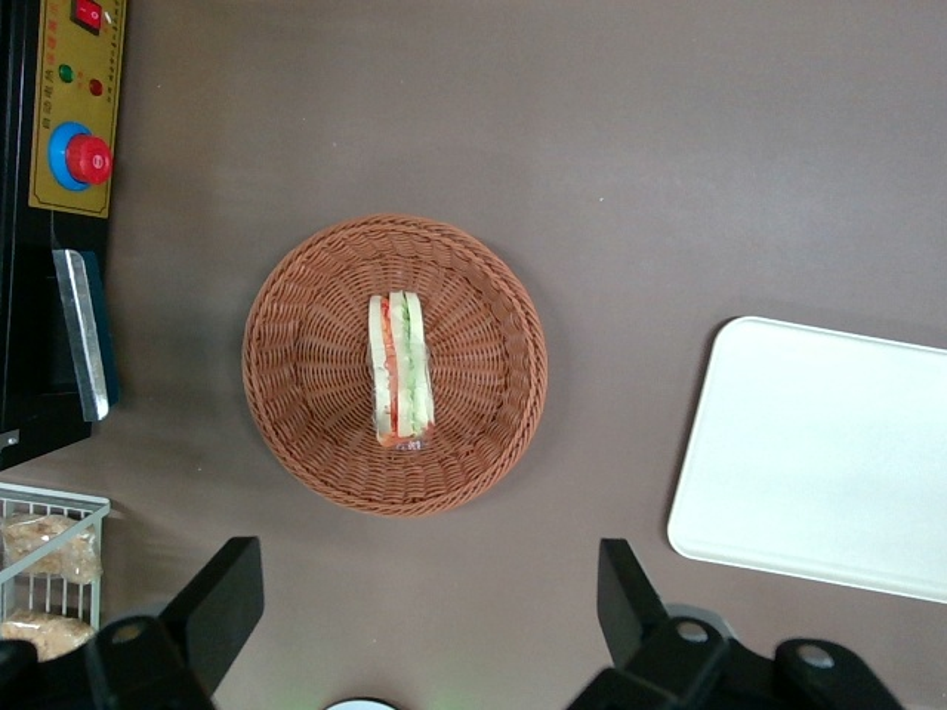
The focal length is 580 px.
[INFO] forward gap from the fingertips along the approach axis to the sandwich at (400, 370) (mm): 361
[INFO] the sandwich at (400, 370) lateral side vs the fingertips: left
